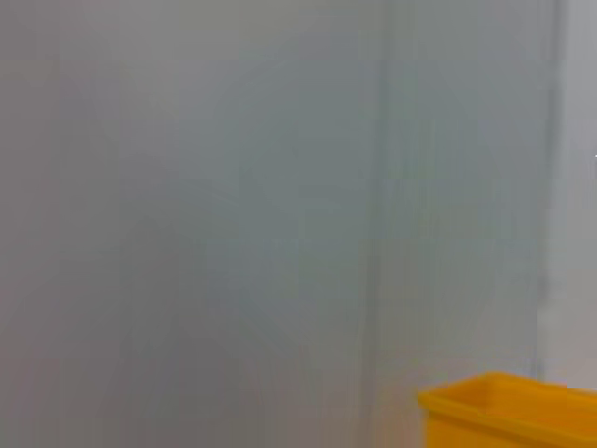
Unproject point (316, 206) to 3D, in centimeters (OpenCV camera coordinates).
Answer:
(2.1, -1.7, 47.8)

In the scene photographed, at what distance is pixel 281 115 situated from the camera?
1.457 feet

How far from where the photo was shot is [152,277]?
378 millimetres

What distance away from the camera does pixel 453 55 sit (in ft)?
1.992

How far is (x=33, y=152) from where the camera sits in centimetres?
32.1

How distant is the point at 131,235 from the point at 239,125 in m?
0.114

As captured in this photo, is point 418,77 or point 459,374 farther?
point 459,374

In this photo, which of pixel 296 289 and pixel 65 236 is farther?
pixel 296 289

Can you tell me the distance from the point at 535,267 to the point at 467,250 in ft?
0.615

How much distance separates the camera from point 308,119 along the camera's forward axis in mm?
464

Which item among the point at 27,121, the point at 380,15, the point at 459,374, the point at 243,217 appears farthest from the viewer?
the point at 459,374

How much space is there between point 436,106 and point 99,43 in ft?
1.190

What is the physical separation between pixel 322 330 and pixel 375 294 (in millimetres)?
76

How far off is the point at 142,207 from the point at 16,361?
4.55 inches

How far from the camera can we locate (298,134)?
1.505 ft

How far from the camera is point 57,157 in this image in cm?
33.0

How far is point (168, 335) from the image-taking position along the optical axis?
390 millimetres

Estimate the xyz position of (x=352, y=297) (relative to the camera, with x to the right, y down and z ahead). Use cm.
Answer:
(5.4, 6.4, 51.7)

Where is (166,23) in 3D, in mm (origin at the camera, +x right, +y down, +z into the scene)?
(-82, -132, 372)

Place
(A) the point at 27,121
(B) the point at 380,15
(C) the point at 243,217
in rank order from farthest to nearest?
(B) the point at 380,15 > (C) the point at 243,217 > (A) the point at 27,121

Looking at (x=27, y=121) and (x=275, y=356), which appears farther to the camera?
(x=275, y=356)

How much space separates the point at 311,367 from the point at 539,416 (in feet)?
0.757

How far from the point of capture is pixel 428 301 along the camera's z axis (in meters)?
0.604
